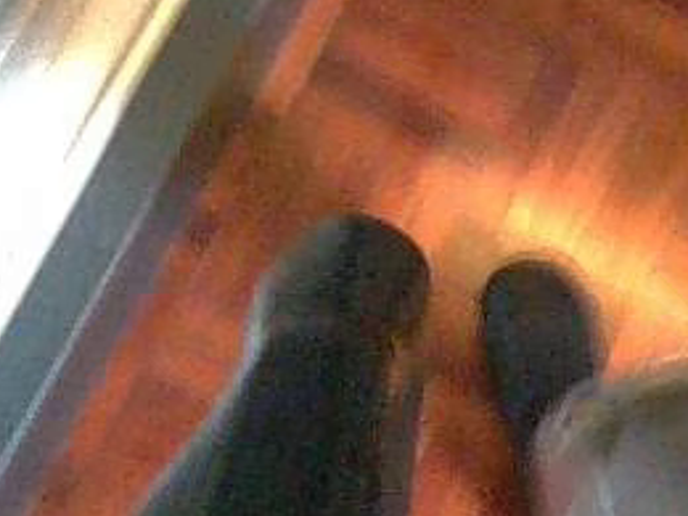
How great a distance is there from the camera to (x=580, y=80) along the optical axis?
647mm

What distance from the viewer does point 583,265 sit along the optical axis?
651 mm

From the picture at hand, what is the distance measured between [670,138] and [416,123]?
15.7 cm

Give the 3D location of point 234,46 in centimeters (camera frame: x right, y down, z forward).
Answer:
(-5.9, -11.5, 60.0)

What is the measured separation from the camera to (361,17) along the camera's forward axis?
66.4cm

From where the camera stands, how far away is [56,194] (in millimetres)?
575

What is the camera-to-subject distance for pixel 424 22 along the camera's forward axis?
0.661 metres

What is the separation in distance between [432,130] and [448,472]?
0.206 meters

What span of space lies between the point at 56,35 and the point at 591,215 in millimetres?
319

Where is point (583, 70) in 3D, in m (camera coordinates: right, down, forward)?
(0.146, -0.115, 0.648)

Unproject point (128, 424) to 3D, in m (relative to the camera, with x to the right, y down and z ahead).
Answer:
(-0.121, 0.095, 0.643)

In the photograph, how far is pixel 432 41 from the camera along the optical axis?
0.661m

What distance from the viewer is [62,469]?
0.645 m

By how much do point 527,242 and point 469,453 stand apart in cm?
13.3

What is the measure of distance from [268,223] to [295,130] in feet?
0.192

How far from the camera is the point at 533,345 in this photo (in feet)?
2.010

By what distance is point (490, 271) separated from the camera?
2.152ft
